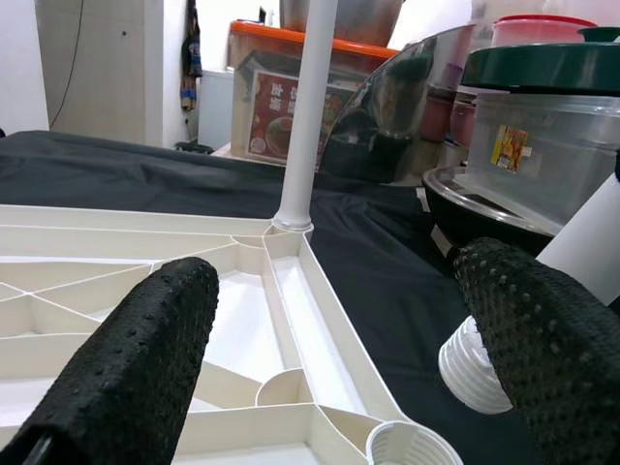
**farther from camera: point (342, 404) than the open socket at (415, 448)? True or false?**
true

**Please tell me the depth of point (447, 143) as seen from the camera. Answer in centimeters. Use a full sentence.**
Point (447, 143) is at a depth of 84.0 centimeters.

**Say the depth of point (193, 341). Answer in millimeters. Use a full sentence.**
The estimated depth of point (193, 341) from the camera is 80 millimeters.

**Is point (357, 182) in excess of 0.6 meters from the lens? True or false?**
true

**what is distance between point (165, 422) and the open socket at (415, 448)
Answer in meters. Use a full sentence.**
As the crow flies, point (165, 422) to the open socket at (415, 448) is 0.153 meters.

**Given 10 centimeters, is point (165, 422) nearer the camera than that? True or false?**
true

